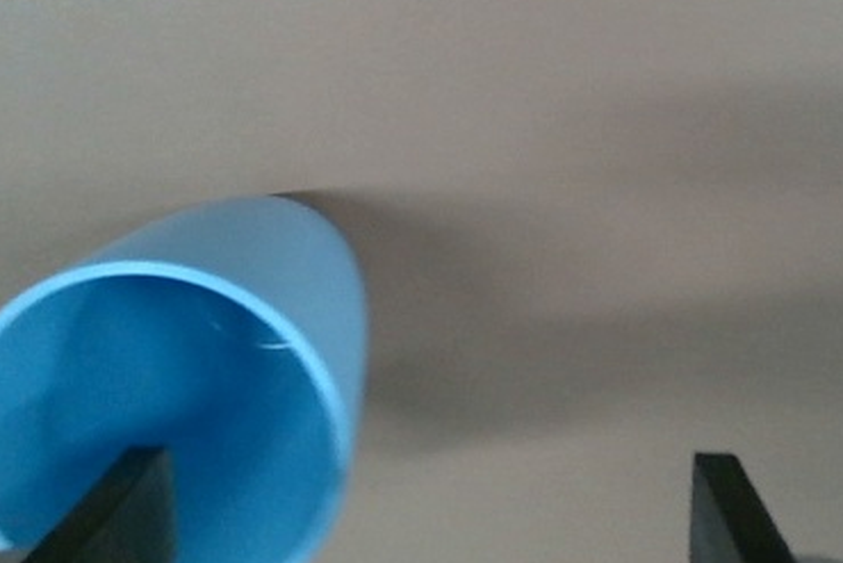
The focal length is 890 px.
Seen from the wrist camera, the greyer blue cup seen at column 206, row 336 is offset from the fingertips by 80 mm to the left.
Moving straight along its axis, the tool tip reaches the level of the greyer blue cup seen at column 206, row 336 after 112 mm.
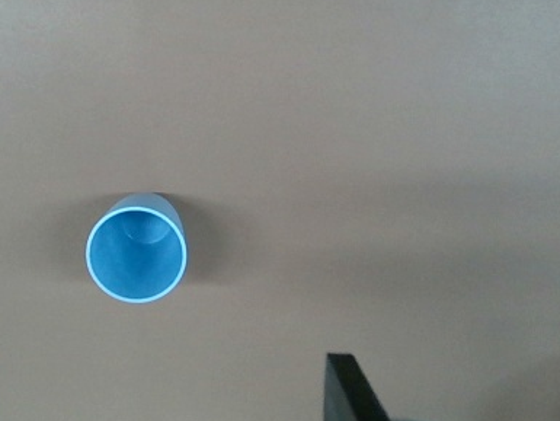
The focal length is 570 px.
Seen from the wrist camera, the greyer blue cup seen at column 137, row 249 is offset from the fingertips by 46 mm to the left.
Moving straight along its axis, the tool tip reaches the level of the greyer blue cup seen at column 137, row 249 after 362 mm.
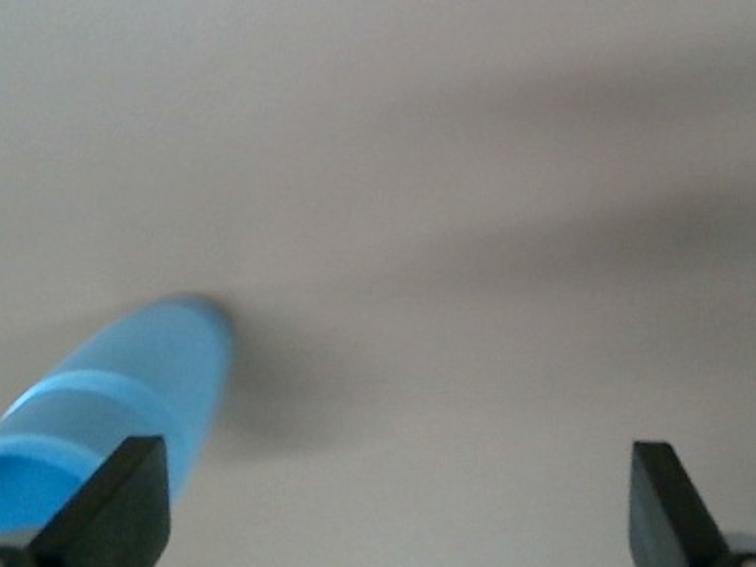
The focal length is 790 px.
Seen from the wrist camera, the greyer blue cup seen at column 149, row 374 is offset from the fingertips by 123 mm to the left.
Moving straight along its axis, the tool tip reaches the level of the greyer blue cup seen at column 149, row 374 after 176 mm.
